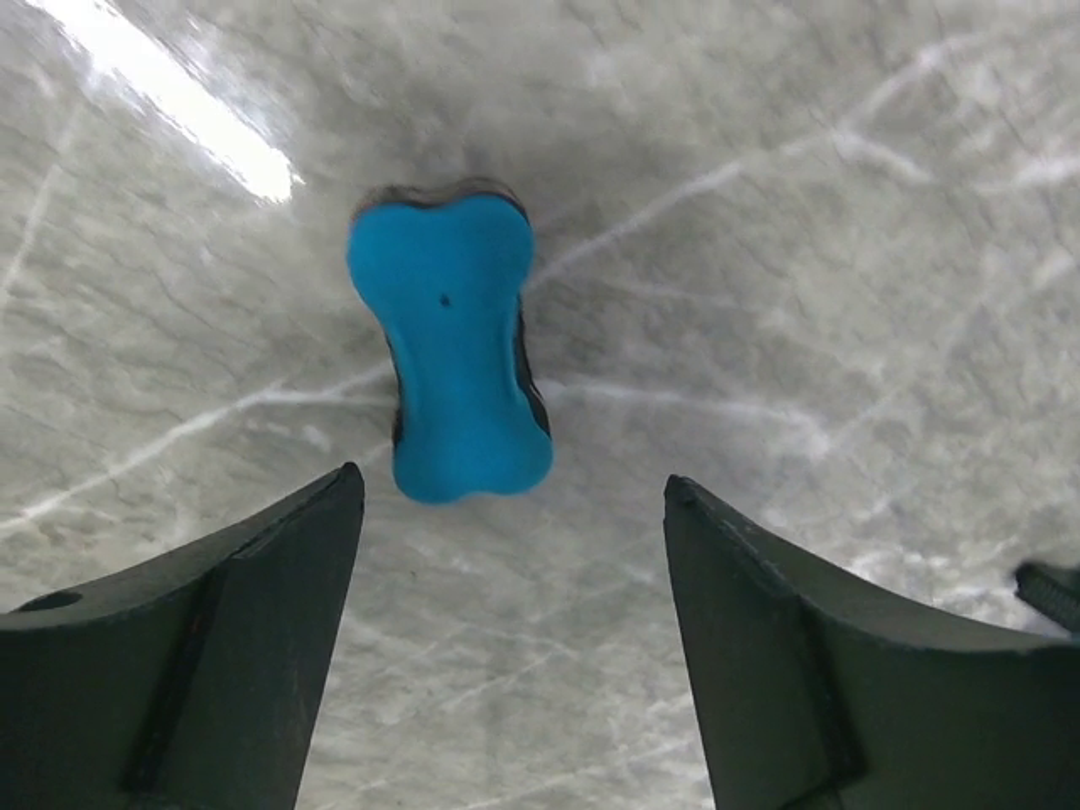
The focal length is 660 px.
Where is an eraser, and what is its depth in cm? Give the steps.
Location: (453, 346)
Edge pixels: (434, 185), (462, 496)
Size in the image = √((462 − 434)² + (496 − 185)²) = 312 px
Physical size ≈ 7.2 cm
Distance = focal length × physical size ÷ size in the image = 660 × 7.2 ÷ 312 = 15.2 cm
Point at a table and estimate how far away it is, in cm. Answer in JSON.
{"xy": [878, 253], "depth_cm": 16.4}
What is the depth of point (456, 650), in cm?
22.1
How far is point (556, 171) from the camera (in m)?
0.14
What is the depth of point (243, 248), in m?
0.14
